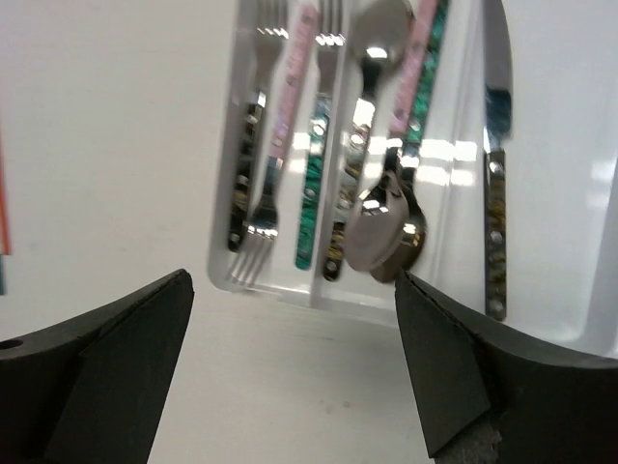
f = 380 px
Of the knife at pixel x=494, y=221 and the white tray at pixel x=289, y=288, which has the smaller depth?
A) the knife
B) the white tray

A

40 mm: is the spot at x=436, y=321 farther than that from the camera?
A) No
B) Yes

B

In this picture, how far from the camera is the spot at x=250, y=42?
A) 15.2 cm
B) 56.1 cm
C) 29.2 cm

C

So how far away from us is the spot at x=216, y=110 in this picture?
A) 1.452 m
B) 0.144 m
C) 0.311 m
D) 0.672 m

C

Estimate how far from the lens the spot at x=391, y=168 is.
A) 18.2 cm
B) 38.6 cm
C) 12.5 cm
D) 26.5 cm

D

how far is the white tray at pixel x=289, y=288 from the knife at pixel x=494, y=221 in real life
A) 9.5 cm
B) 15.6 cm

B

